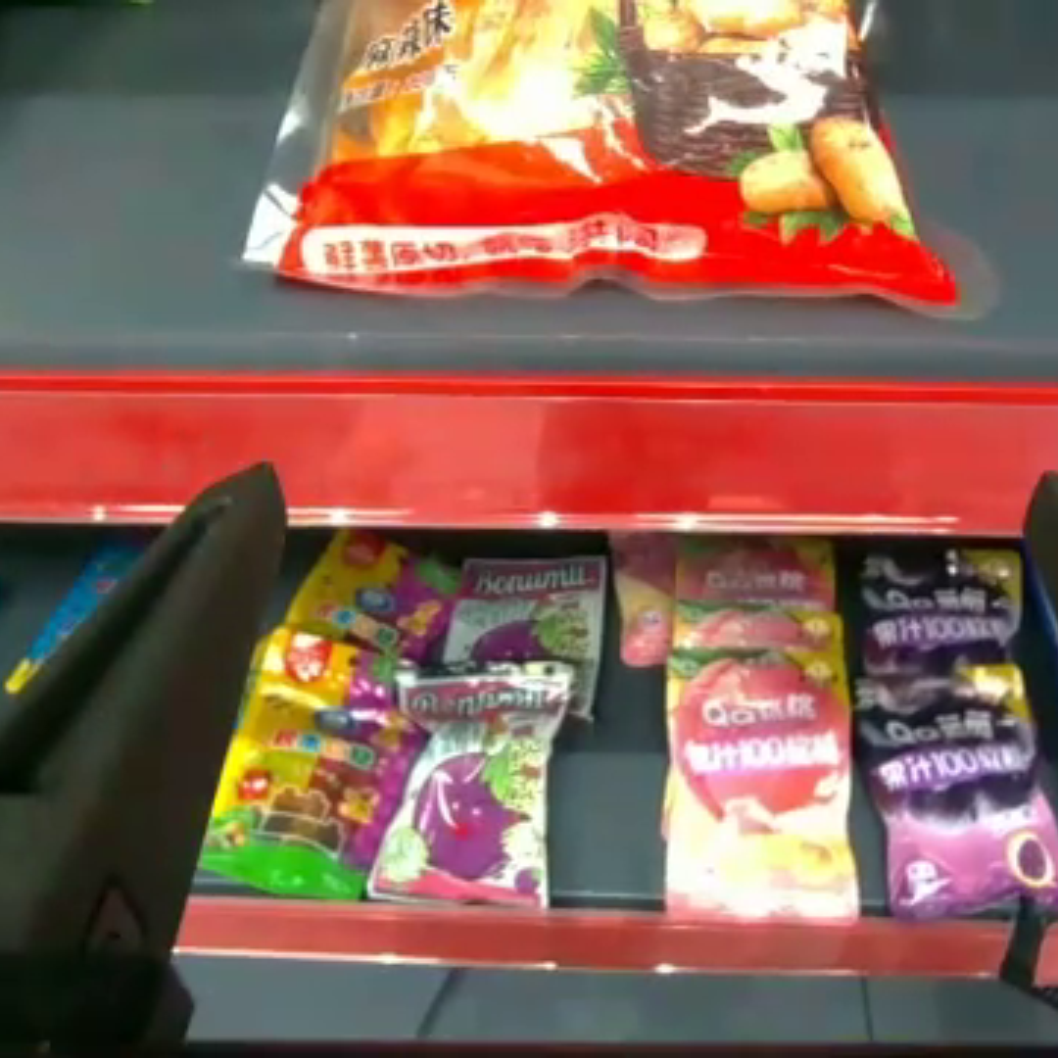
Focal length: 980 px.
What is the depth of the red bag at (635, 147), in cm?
25.5
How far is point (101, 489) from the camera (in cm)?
25.0
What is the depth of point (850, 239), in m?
0.24
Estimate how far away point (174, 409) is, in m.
0.24
